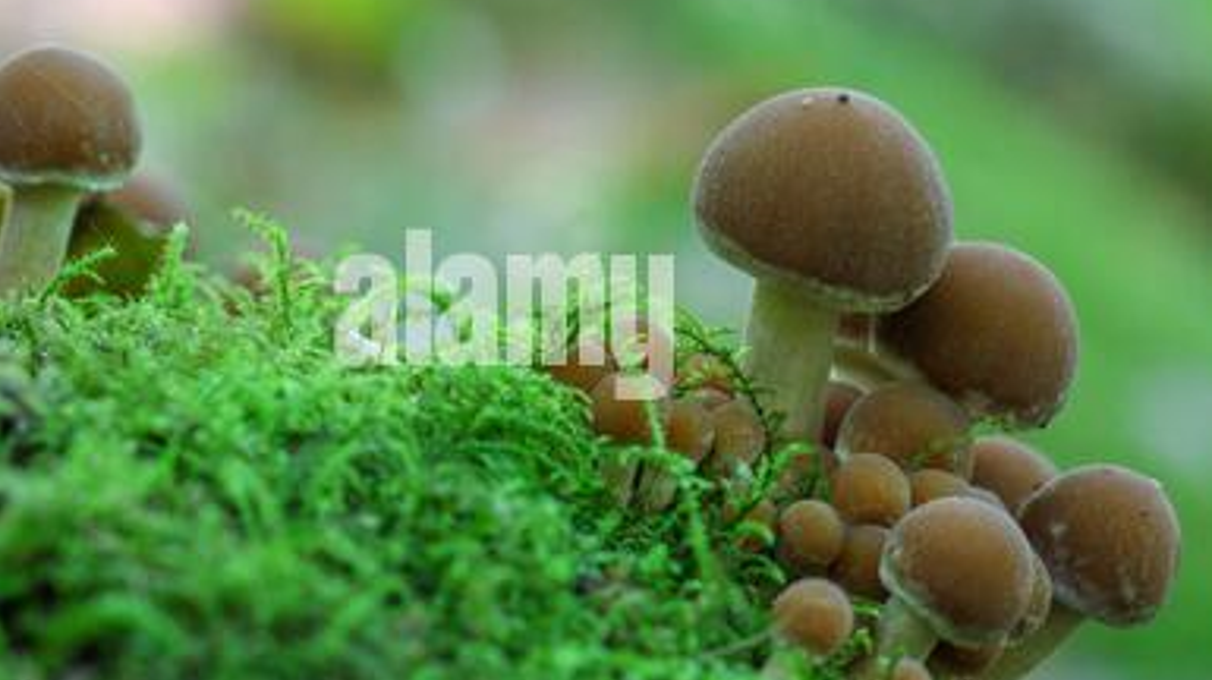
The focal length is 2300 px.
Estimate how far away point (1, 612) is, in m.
0.17
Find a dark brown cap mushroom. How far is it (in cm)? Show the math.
Position in the image: (820, 228)
Edge pixels: (791, 436), (838, 89)
Apparent size = √((838 − 791)² + (436 − 89)²) = 350 px
Actual size ≈ 3.2 cm
Distance = focal length × actual size / apparent size = 2300 × 3.2 / 350 = 21.0 cm
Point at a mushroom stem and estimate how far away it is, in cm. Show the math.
Position in the image: (791, 357)
Edge pixels: (779, 284), (807, 439)
Apparent size = √((807 − 779)² + (439 − 284)²) = 158 px
Actual size ≈ 1.5 cm
Distance = focal length × actual size / apparent size = 2300 × 1.5 / 158 = 21.8 cm
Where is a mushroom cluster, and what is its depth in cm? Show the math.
Position in the image: (886, 417)
Edge pixels: (728, 127), (1030, 668)
Apparent size = √((1030 − 728)² + (668 − 127)²) = 620 px
Actual size ≈ 5.8 cm
Distance = focal length × actual size / apparent size = 2300 × 5.8 / 620 = 21.5 cm
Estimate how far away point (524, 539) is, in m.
0.19
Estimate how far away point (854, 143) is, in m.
0.21
